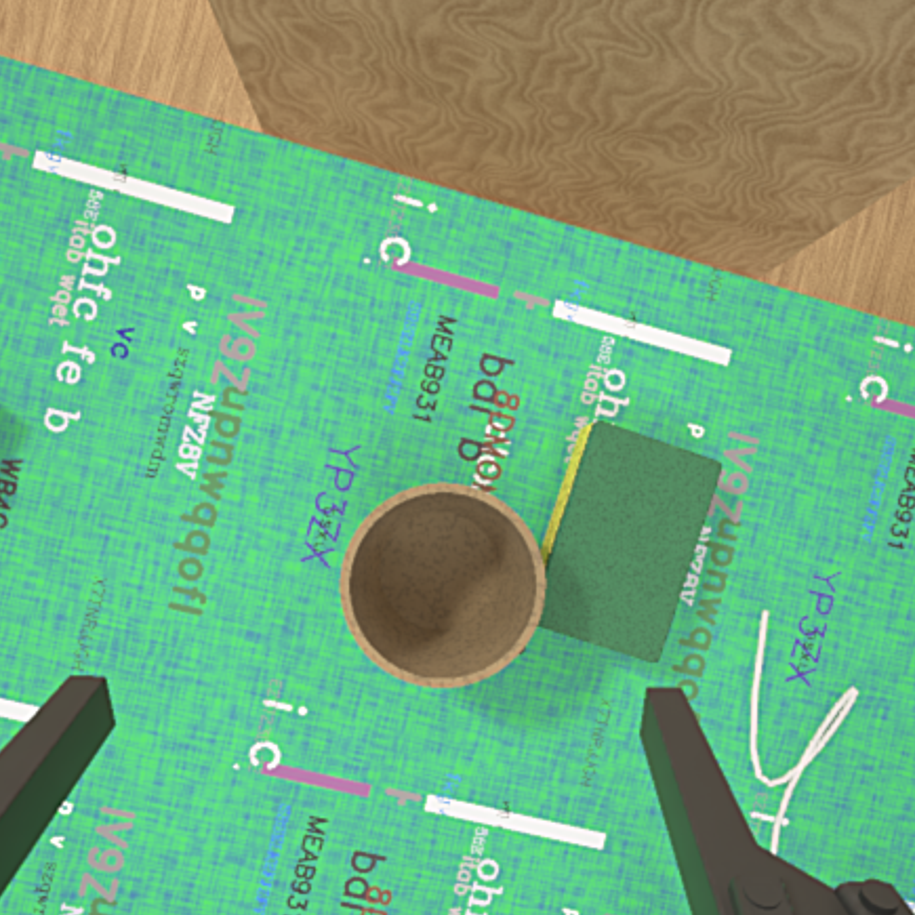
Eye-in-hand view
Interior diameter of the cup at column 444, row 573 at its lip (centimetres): 7.7
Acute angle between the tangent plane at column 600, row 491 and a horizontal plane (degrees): 0
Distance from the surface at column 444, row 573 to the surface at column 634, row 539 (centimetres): 9.6
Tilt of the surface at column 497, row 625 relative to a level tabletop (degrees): 82
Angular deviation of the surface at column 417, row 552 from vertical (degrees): 90
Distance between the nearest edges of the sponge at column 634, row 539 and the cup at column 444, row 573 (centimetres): 0.6
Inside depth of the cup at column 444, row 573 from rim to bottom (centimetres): 7.3
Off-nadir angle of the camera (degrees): 5
